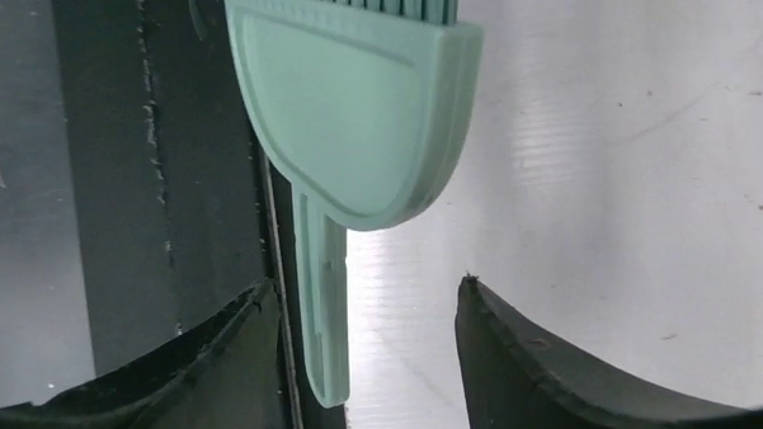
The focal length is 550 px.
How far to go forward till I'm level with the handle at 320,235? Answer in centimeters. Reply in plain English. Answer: Measured along the approach axis, the fingertips are short of the handle at 320,235 by 1.4 cm.
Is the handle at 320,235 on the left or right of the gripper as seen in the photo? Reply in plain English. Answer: To bring the tool in line with the handle at 320,235, nudge it left.
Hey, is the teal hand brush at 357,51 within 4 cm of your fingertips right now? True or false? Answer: False.
